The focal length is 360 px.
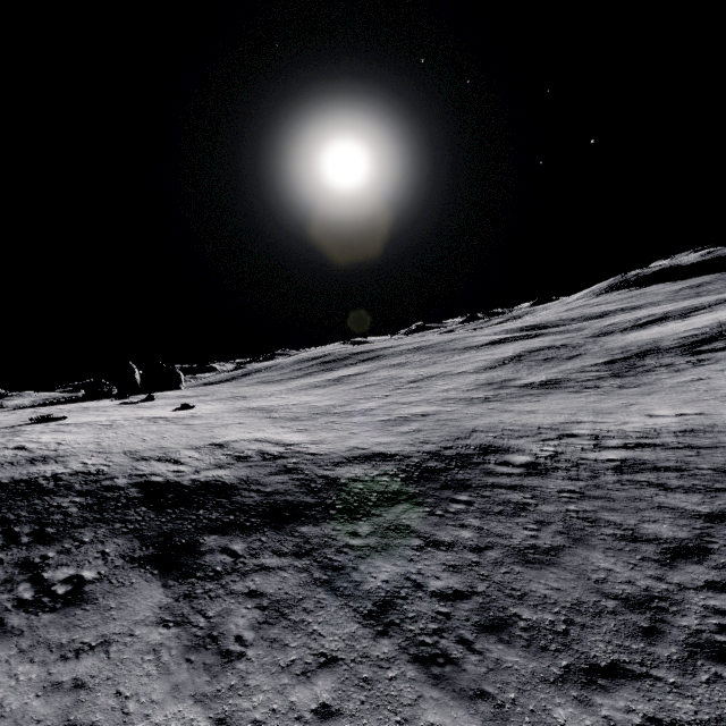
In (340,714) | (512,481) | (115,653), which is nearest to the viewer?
(340,714)

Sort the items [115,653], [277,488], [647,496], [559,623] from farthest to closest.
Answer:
[277,488] > [647,496] > [115,653] > [559,623]

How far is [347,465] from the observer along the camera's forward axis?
18.8 metres

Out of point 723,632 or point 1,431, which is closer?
point 723,632

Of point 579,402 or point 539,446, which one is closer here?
point 539,446

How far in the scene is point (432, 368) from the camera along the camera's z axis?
52094 millimetres

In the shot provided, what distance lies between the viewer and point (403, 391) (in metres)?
37.7

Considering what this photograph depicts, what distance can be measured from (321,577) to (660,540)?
971 centimetres

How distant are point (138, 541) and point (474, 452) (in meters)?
14.9

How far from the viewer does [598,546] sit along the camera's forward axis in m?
10.4

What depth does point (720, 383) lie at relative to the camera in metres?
21.9

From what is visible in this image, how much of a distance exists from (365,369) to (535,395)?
1750 inches

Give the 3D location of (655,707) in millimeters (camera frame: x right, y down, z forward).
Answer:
(5142, 6061, 6391)

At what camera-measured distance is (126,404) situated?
54.3m

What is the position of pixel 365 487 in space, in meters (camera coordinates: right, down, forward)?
(0.13, 5.54, 16.20)

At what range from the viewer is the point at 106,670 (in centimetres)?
843

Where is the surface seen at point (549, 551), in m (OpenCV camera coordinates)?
(5.39, 5.46, 10.49)

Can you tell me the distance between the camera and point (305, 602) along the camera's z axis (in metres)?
9.99

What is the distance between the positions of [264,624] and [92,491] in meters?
12.8

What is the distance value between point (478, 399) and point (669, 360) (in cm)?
1669

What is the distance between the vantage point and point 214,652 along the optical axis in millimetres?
8758

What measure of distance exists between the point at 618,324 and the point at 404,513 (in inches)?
2318

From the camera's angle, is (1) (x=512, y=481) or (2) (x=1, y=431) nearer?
(1) (x=512, y=481)
